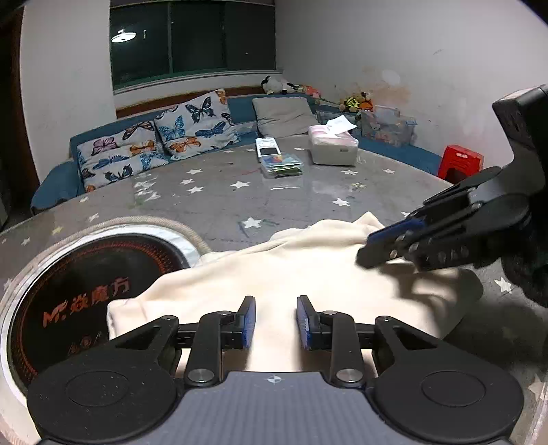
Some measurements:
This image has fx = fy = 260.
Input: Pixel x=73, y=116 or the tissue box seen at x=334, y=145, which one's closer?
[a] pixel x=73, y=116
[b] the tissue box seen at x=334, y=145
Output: [b] the tissue box seen at x=334, y=145
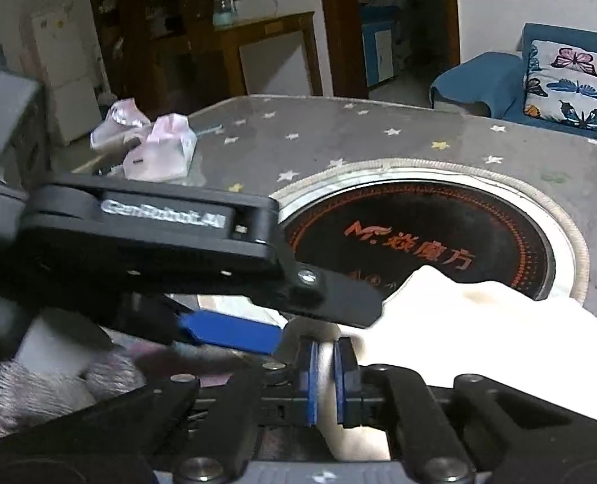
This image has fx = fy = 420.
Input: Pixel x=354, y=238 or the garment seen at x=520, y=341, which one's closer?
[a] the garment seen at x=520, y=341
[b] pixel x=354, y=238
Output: [a] the garment seen at x=520, y=341
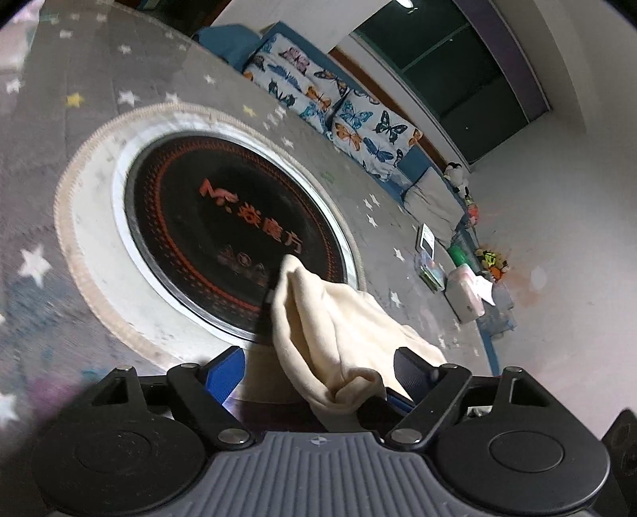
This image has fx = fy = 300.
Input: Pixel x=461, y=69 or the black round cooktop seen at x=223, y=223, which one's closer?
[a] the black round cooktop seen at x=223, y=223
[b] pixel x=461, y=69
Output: [a] the black round cooktop seen at x=223, y=223
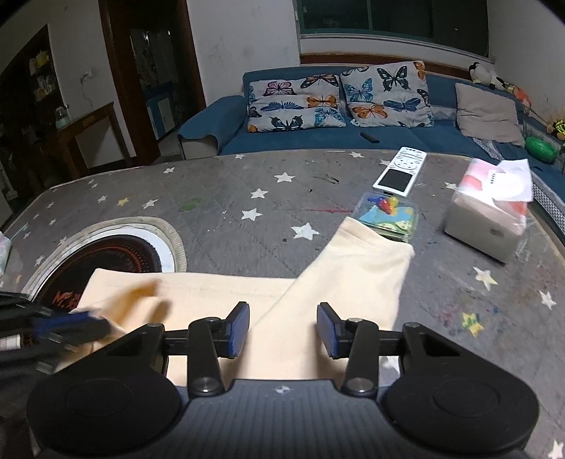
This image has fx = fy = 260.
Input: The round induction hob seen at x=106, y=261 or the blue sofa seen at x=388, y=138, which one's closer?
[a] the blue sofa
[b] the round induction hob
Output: [b] the round induction hob
